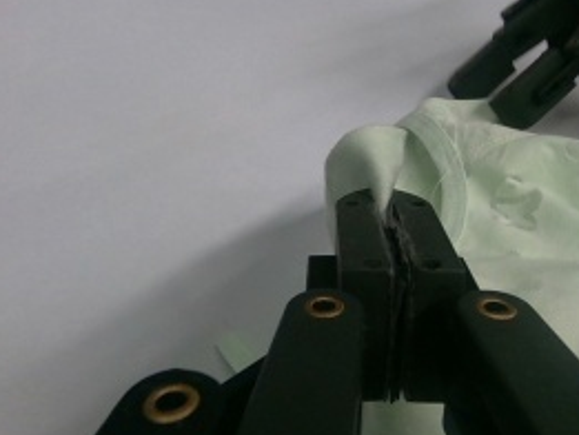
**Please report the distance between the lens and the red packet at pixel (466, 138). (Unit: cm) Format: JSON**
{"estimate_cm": null}

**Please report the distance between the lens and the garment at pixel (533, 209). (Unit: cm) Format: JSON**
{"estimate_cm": 17.4}

